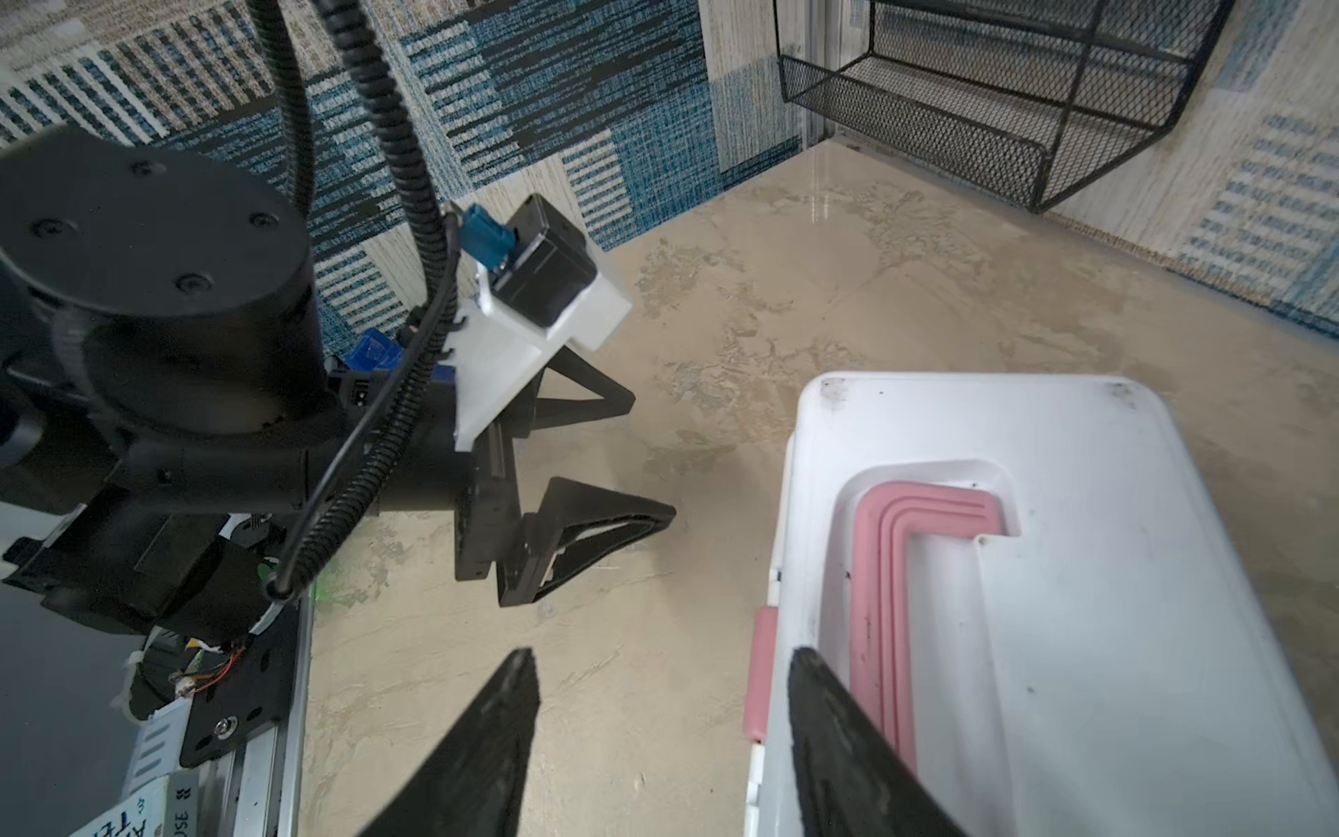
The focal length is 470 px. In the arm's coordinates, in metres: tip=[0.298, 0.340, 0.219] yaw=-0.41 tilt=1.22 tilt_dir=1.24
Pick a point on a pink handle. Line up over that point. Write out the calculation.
Pink handle: at (899, 510)
Where the gripper would land: (745, 799)
Gap right in the image ≈ 0.078 m
Gap up in the image ≈ 0.067 m
Image right, in the arm's axes = (cos(yaw), sin(yaw)) = (cos(-0.41), sin(-0.41)) = (0.917, -0.399)
Image up, in the arm's axes = (-sin(yaw), cos(yaw)) = (0.399, 0.917)
Move = gap right · image right + gap up · image up = 0.078 · (0.917, -0.399) + 0.067 · (0.399, 0.917) = (0.098, 0.030) m
Target = tip + move = (0.298, 0.340) + (0.098, 0.030) = (0.396, 0.370) m
Length of the move = √(0.098² + 0.030²) = 0.102 m
Lined up to begin with (within 0.02 m)? 0.102 ≥ 0.02, so no
